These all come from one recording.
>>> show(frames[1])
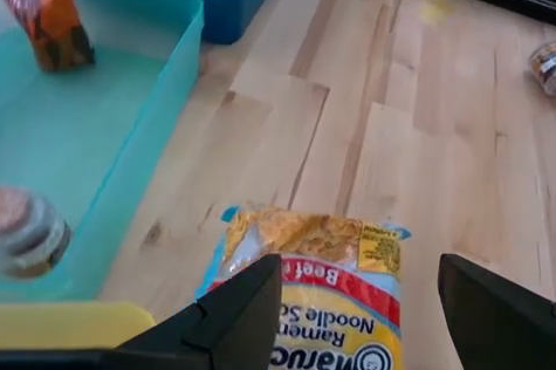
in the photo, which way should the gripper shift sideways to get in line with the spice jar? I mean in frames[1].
left
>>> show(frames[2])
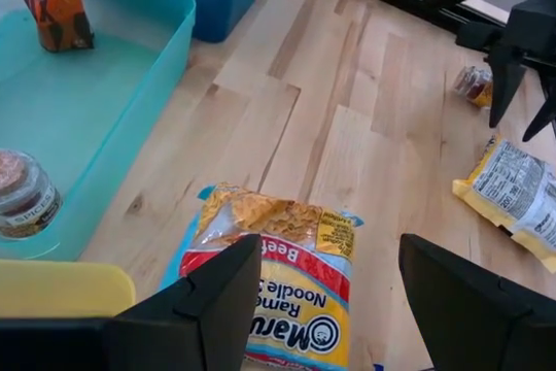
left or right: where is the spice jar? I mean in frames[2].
right
